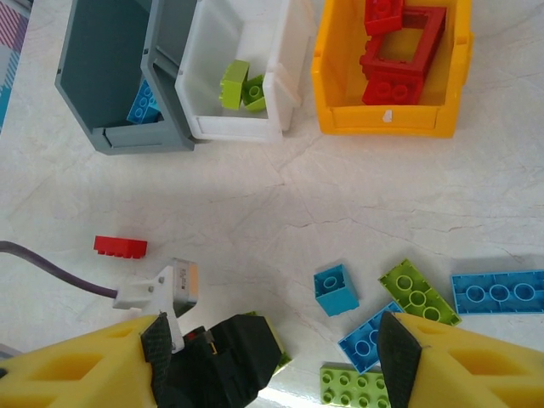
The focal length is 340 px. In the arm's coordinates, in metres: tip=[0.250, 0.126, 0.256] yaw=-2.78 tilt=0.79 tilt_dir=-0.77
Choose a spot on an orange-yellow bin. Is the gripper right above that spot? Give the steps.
Orange-yellow bin: at (338, 78)
Going straight down, the gripper lands at: (376, 298)
Gap right in the image ≈ -0.014 m
Gap up in the image ≈ 0.214 m
Image right, in the arm's axes = (cos(yaw), sin(yaw)) = (cos(-2.78), sin(-2.78)) = (-0.935, -0.354)
Image up, in the arm's axes = (-sin(yaw), cos(yaw)) = (0.354, -0.935)
Move = gap right * image right + gap up * image up = -0.014 * (-0.935, -0.354) + 0.214 * (0.354, -0.935) = (0.089, -0.195) m
Target = tip + move = (0.250, 0.126) + (0.089, -0.195) = (0.339, -0.069) m
Distance to move = sqrt(0.089^2 + (-0.195)^2) = 0.214 m
Lined up (within 0.02 m)? 0.214 >= 0.02, so no
